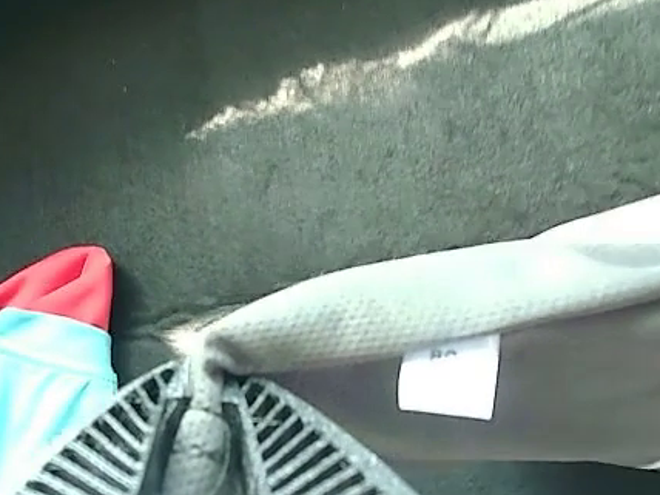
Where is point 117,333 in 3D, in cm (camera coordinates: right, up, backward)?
(-11.5, -4.7, -37.0)

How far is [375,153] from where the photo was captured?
1.196 feet

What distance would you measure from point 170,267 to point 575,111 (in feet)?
0.710

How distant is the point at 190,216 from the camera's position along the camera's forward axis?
378 millimetres

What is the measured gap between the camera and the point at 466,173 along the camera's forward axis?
35.2 cm

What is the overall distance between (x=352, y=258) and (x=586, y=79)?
13.9 centimetres

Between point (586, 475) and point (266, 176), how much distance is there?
0.679 feet

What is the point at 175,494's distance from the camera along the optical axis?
114 mm

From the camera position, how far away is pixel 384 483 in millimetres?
97

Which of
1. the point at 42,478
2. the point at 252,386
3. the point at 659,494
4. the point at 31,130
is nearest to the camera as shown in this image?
the point at 42,478

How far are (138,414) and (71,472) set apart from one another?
0.020 metres

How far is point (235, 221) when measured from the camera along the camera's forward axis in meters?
0.372

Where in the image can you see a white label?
[451,373]

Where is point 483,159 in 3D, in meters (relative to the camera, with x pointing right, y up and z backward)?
(0.074, 0.042, -0.352)

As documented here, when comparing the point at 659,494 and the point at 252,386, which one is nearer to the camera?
the point at 252,386

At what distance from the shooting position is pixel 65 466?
9.5 centimetres

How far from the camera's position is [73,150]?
0.406m

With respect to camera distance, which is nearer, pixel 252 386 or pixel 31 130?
pixel 252 386
